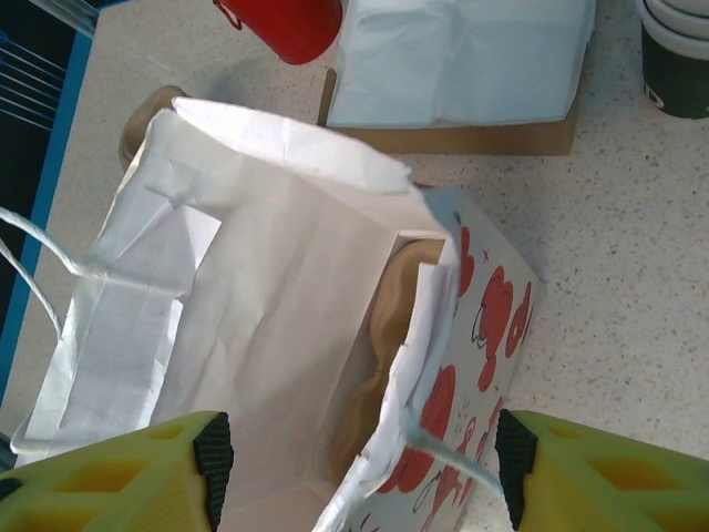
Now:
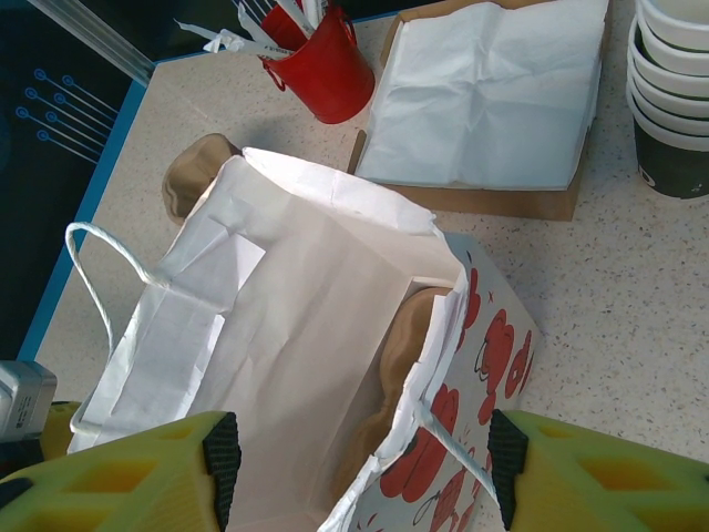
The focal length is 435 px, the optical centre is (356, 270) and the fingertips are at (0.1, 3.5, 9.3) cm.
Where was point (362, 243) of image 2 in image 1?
[338, 200]
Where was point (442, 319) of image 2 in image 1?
[429, 300]
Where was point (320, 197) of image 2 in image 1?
[270, 154]
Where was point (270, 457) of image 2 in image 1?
[259, 439]
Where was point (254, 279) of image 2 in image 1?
[213, 255]
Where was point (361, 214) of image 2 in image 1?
[320, 172]
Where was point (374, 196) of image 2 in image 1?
[334, 149]
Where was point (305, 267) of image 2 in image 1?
[272, 235]
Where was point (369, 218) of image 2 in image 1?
[330, 177]
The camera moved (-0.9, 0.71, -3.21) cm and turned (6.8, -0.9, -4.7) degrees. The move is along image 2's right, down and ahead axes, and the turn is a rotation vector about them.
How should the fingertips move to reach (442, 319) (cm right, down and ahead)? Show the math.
Same point in image 1: (429, 300)
Lens distortion: small
With the camera's turn undone = (429, 300) rotated by (-6.8, 0.9, 4.7) degrees = (432, 359)
Disparity in y = 359 - 319 = 40 px
Pixels from centre = 359 - 270 = 89 px
Depth = (focal length * move down - pixels from centre * move ahead) / disparity = (435 * 0.71 - 89 * (-3.21)) / 40 = (308.85 - (-285.69)) / 40 = 594.54 / 40 = 14.9 cm
Right of the camera = (x - centre x) * depth / focal length = (442 - 356) * 14.9 / 435 = 2.9 cm
Down from the camera = (y - centre y) * depth / focal length = (319 - 270) * 14.9 / 435 = 1.7 cm
Offset = (right, down, depth) - fingertips = (2.9, 1.7, 14.9) - (0.1, 3.5, 9.3) = (2.8, -1.8, 5.6) cm
Would the fingertips close on that exact spot? no
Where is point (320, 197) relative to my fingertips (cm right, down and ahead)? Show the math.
Same point in image 1: (270, 154)
Lens distortion: small
With the camera's turn undone = (270, 154) rotated by (-6.8, 0.9, 4.7) degrees = (287, 202)
Disparity in x = 287 - 320 = -33 px
Pixels from centre = 287 - 356 = -69 px
Depth = (focal length * move right - pixels from centre * move ahead) / disparity = (435 * (-0.9) - (-69) * (-3.21)) / (-33) = (-391.5 - 221.49) / (-33) = -612.99 / (-33) = 18.6 cm
Right of the camera = (x - centre x) * depth / focal length = (320 - 356) * 18.6 / 435 = -1.5 cm
Down from the camera = (y - centre y) * depth / focal length = (197 - 270) * 18.6 / 435 = -3.1 cm
Offset = (right, down, depth) - fingertips = (-1.5, -3.1, 18.6) - (0.1, 3.5, 9.3) = (-1.6, -6.6, 9.3) cm
Would the fingertips close on that exact spot? no
